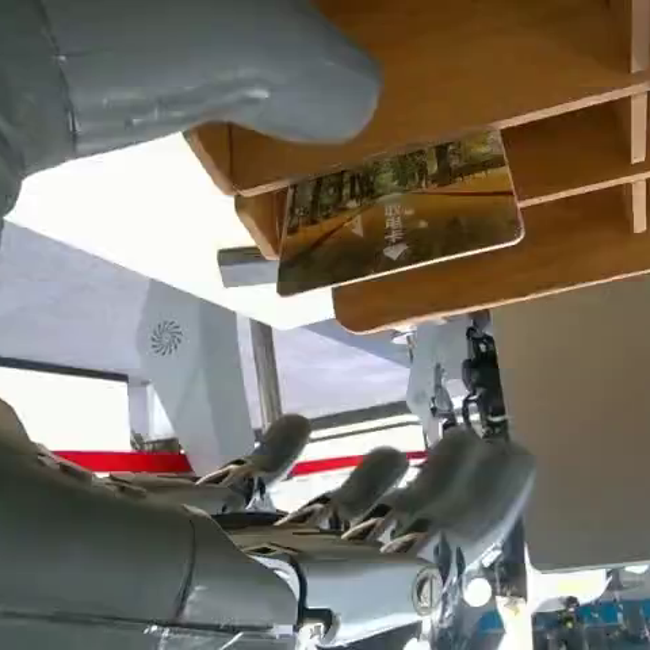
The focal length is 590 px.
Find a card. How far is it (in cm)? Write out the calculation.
Pixel: (410, 210)
Opposite edges: (282, 241), (511, 185)
Apparent size = sqrt((511 - 282)^2 + (241 - 185)^2) = 236 px
Actual size: about 5.4 cm
Distance = focal length * actual size / apparent size = 590 * 5.4 / 236 = 13.5 cm
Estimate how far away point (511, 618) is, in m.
1.931
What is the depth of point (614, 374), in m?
0.317
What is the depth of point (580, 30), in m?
0.143
